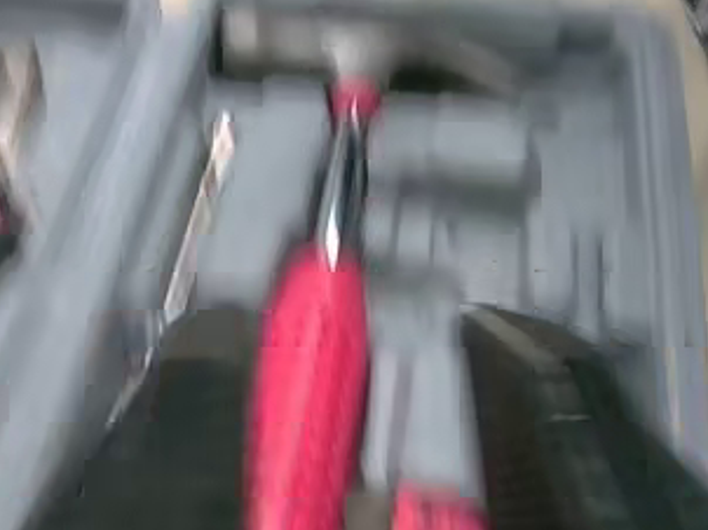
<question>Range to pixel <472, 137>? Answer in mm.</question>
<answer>About 216 millimetres.</answer>
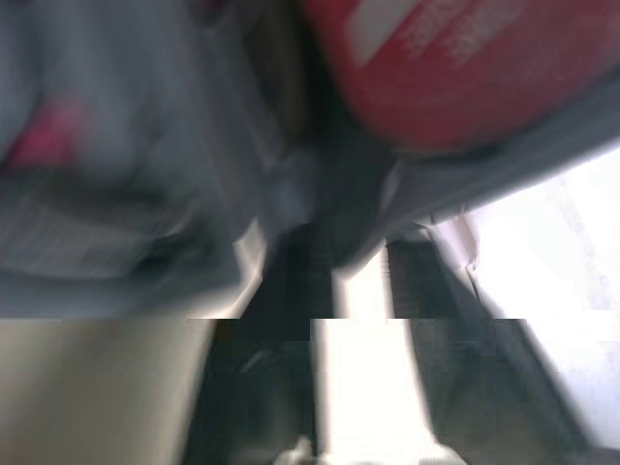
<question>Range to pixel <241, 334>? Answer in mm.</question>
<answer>About 61 millimetres.</answer>
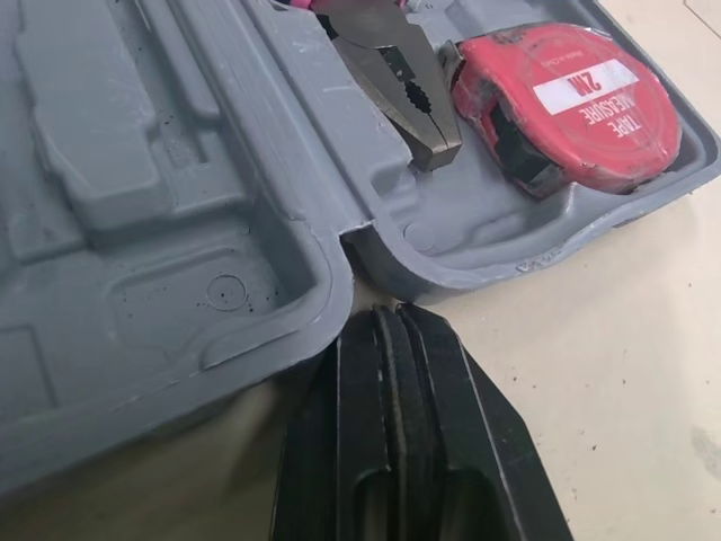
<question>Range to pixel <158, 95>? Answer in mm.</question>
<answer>About 96 millimetres.</answer>
